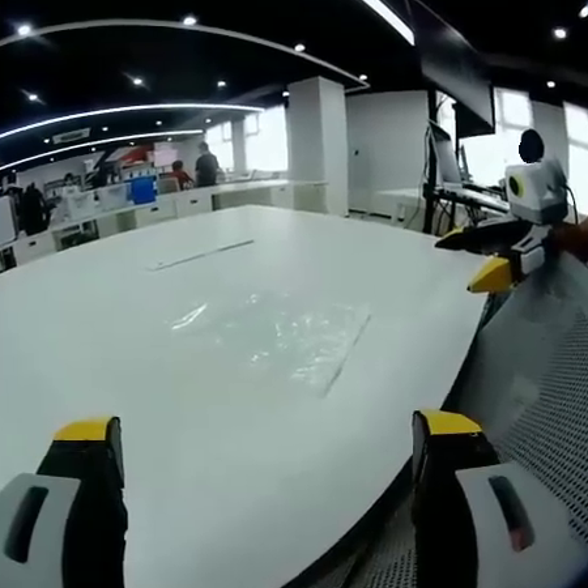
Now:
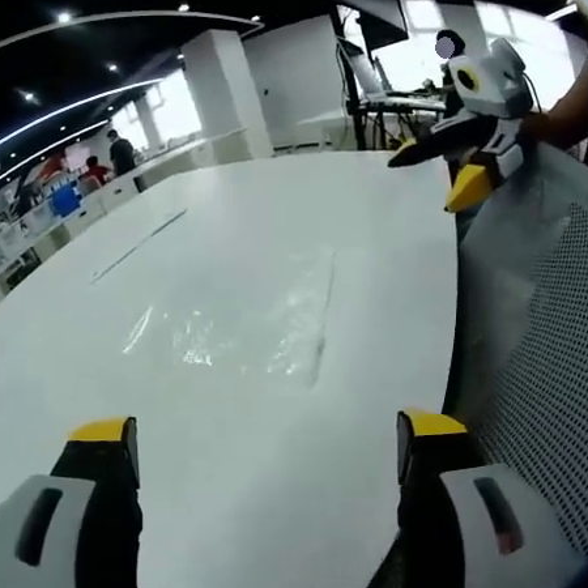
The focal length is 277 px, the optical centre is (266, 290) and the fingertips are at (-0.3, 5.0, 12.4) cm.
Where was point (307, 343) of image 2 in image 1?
[330, 366]
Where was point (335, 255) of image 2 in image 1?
[370, 316]
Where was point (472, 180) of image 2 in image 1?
[495, 270]
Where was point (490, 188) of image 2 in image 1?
[511, 281]
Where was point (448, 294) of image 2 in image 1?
[453, 365]
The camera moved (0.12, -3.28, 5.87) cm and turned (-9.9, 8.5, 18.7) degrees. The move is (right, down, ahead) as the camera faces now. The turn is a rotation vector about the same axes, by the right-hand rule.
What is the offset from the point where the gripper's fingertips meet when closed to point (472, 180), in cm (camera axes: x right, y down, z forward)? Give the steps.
In image 1: (495, 270)
Lens distortion: too large to triangulate
Estimated depth: about 15.9 cm
Right of the camera: about 16.1 cm
Down from the camera: about -8.5 cm
Offset = (right, down, depth) - fingertips = (16.1, -8.5, 15.9) - (-0.3, 5.0, 12.4) = (16.4, -13.5, 3.5) cm
Between the fingers? no
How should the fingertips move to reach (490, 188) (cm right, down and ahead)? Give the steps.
In image 1: (511, 281)
Lens distortion: noticeable, but triangulation still works here
Without the rotation = (511, 281) rotated by (9.9, -8.5, -18.7) degrees = (433, 169)
Disparity in x = 433 - 490 = -57 px
Pixels from centre = 433 - 266 = 167 px
Depth = (focal length * move right - pixels from centre * move ahead) / disparity = (277 * 0.12 - 167 * 5.87) / (-57) = (33.24 - 980.29) / (-57) = -947.05 / (-57) = 16.6 cm
Right of the camera: about 19.2 cm
Down from the camera: about -8.6 cm
Offset = (right, down, depth) - fingertips = (19.2, -8.6, 16.6) - (-0.3, 5.0, 12.4) = (19.5, -13.6, 4.2) cm
Between the fingers? no
